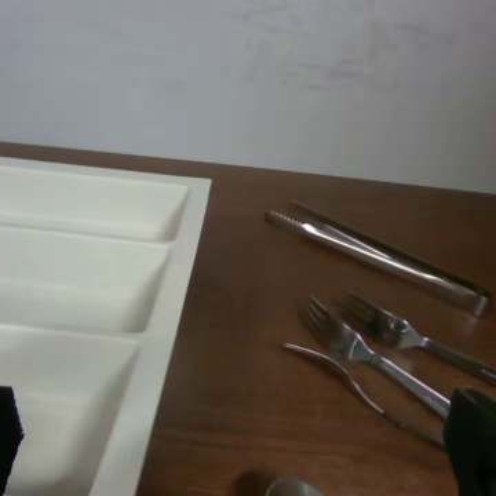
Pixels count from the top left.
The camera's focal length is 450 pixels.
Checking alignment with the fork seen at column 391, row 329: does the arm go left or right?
right
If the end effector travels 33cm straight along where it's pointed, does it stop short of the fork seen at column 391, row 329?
nope
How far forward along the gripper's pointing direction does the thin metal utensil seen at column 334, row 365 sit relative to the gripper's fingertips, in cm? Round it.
18cm
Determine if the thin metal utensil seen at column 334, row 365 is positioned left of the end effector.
nope
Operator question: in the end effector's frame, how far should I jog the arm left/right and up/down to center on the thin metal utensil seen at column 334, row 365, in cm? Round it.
7cm right, 14cm down
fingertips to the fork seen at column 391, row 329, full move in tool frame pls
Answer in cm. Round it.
12cm right, 13cm down, 21cm forward
